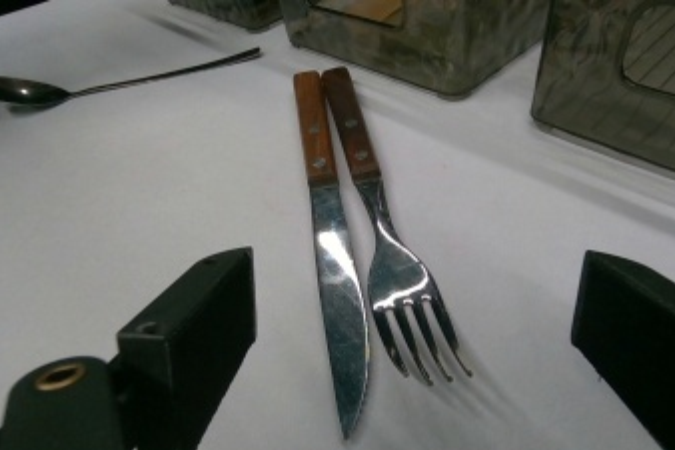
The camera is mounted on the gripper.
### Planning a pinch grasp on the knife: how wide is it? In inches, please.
roughly 0.5 inches

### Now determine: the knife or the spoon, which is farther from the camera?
the spoon

